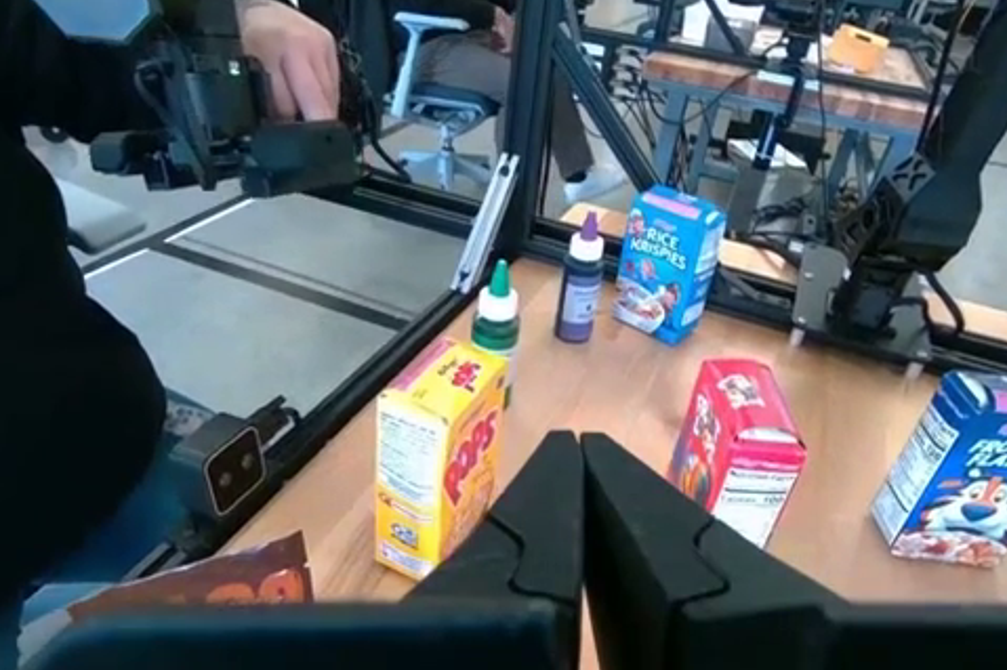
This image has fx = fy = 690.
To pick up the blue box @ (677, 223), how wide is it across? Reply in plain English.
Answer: The estimated width of the blue box @ (677, 223) is 82 mm.
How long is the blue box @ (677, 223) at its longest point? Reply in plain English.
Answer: End to end, the blue box @ (677, 223) spans about 128 mm.
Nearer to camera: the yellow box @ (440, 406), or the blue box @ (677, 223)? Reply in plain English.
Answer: Out of the yellow box @ (440, 406) and the blue box @ (677, 223), closest to the camera is the yellow box.
